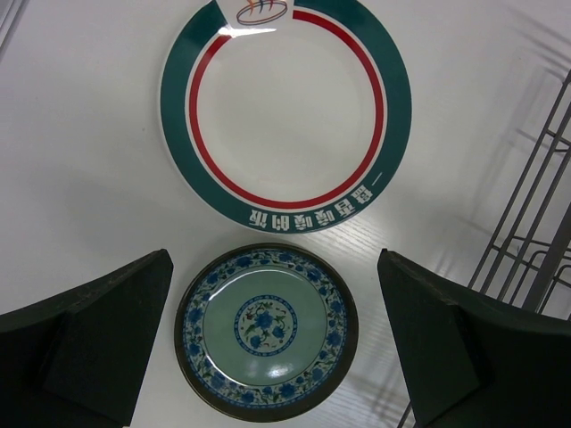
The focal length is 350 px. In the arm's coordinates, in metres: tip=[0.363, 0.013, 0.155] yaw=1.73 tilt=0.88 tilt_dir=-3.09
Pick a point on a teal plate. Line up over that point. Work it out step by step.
Teal plate: pixel (266, 330)
Going straight down, the gripper lands at: (257, 237)
Offset right in the picture ≈ 0.005 m
Offset up in the picture ≈ -0.080 m
Picture right, in the arm's axes = (cos(yaw), sin(yaw)) = (cos(1.73), sin(1.73)) = (-0.159, 0.987)
Picture up, in the arm's axes = (-sin(yaw), cos(yaw)) = (-0.987, -0.159)
Move = offset right × picture right + offset up × picture up = 0.005 × (-0.159, 0.987) + (-0.080) × (-0.987, -0.159) = (0.078, 0.018) m
Target = tip + move = (0.363, 0.013) + (0.078, 0.018) = (0.441, 0.031) m
Length of the move = √(0.078² + 0.018²) = 0.080 m
Lined up before the move (within 0.02 m)? 0.080 ≥ 0.02, so no
